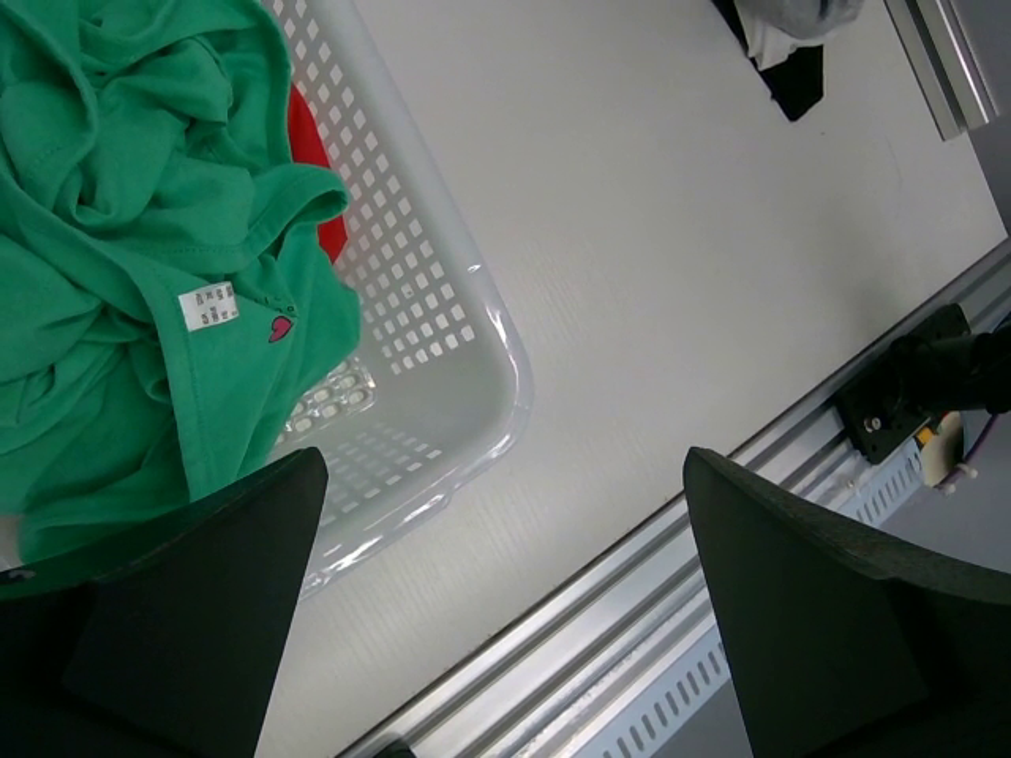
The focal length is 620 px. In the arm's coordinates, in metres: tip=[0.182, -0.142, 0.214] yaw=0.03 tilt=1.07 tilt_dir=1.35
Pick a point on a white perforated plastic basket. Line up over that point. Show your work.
White perforated plastic basket: at (413, 417)
Spot straight below the gripper: (381, 463)
Error right in the image ≈ 0.023 m
Error up in the image ≈ 0.023 m
Image right, in the arm's axes = (cos(yaw), sin(yaw)) = (cos(0.03), sin(0.03)) = (1.000, 0.030)
Image up, in the arm's axes = (-sin(yaw), cos(yaw)) = (-0.030, 1.000)
Move = error right · image right + error up · image up = 0.023 · (1.000, 0.030) + 0.023 · (-0.030, 1.000) = (0.022, 0.024) m
Goal = tip + move = (0.182, -0.142) + (0.022, 0.024) = (0.204, -0.118) m
Distance to move = √(0.022² + 0.024²) = 0.033 m
Already lined up (within 0.02 m)? 0.033 ≥ 0.02, so no
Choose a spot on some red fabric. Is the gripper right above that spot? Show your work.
Red fabric: at (307, 146)
Spot straight below the gripper: (381, 463)
Error right in the image ≈ -0.036 m
Error up in the image ≈ 0.145 m
Image right, in the arm's axes = (cos(yaw), sin(yaw)) = (cos(0.03), sin(0.03)) = (1.000, 0.030)
Image up, in the arm's axes = (-sin(yaw), cos(yaw)) = (-0.030, 1.000)
Move = error right · image right + error up · image up = -0.036 · (1.000, 0.030) + 0.145 · (-0.030, 1.000) = (-0.040, 0.144) m
Goal = tip + move = (0.182, -0.142) + (-0.040, 0.144) = (0.142, 0.002) m
Distance to move = √((-0.040)² + 0.144²) = 0.149 m
Lined up (within 0.02 m)? 0.149 ≥ 0.02, so no
